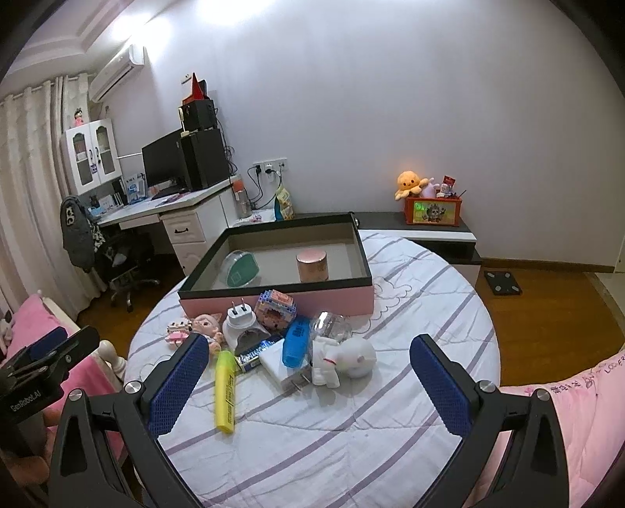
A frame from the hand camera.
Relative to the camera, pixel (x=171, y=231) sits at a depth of 1.284 metres.
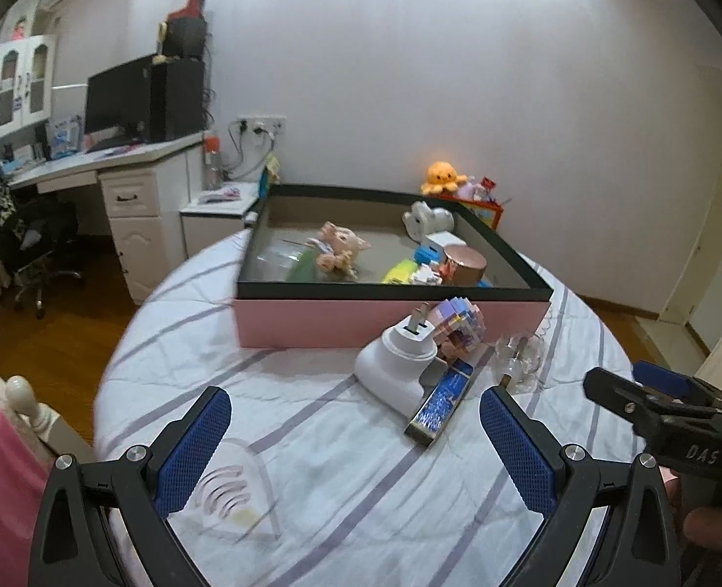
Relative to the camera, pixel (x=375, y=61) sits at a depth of 1.059 metres.
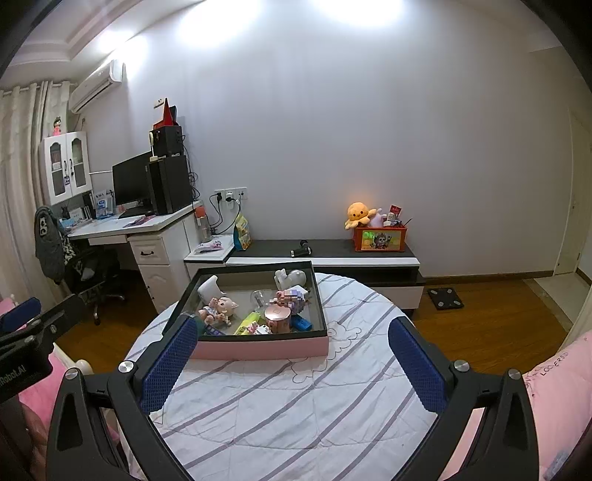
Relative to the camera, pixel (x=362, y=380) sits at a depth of 0.290 metres.
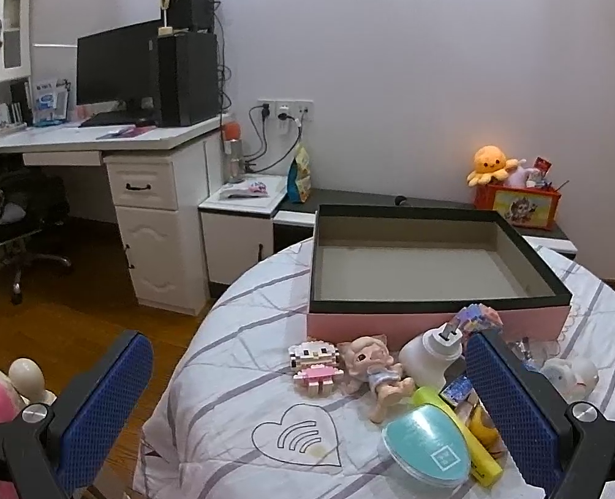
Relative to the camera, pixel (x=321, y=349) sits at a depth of 0.328 metres.
